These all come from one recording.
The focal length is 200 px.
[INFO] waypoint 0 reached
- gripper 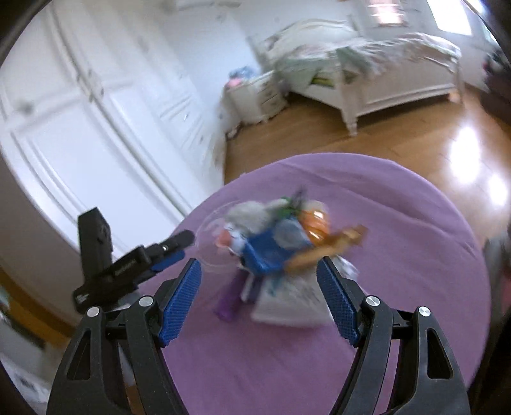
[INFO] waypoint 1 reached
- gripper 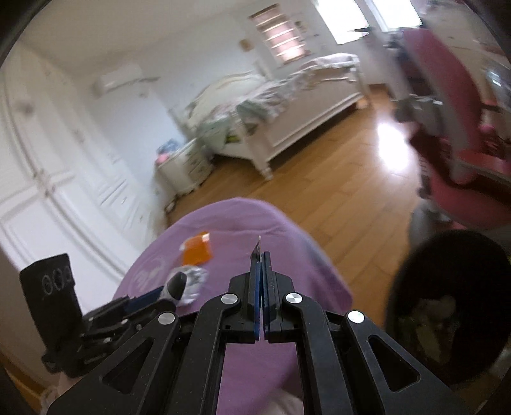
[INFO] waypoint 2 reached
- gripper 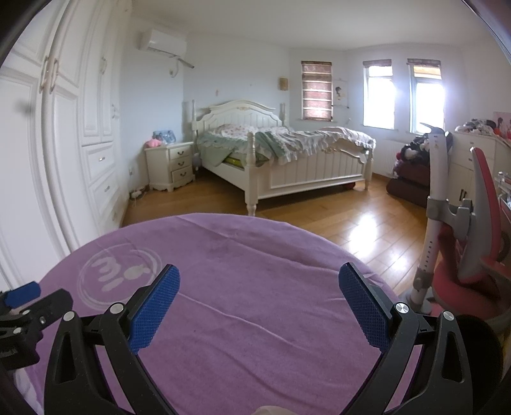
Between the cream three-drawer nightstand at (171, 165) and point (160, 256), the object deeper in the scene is the cream three-drawer nightstand at (171, 165).
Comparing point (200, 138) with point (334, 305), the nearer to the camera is point (334, 305).
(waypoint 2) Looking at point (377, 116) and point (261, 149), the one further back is point (377, 116).
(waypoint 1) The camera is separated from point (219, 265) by 13 inches.
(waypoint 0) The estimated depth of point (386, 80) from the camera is 40 inches.
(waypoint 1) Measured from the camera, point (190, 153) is 105 inches away.
